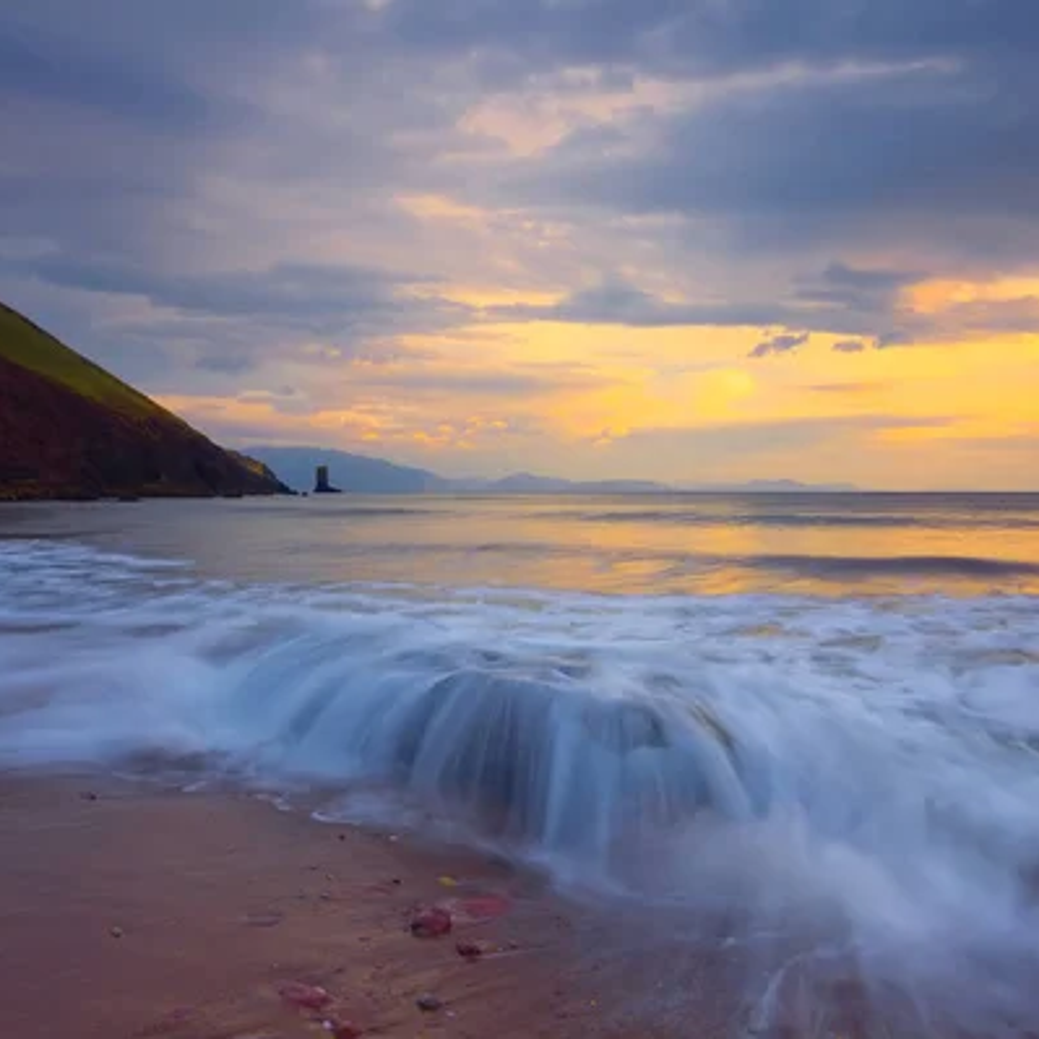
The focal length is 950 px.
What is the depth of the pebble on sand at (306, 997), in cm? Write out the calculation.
Endpoints: (279, 991), (332, 1000)
Real size ~ 17.9 cm
Size in pixels = sqrt((332 - 279)**2 + (1000 - 991)**2) = 54 px
Depth = focal length * real size / size in pixels = 950 * 17.9 / 54 = 314.9 cm
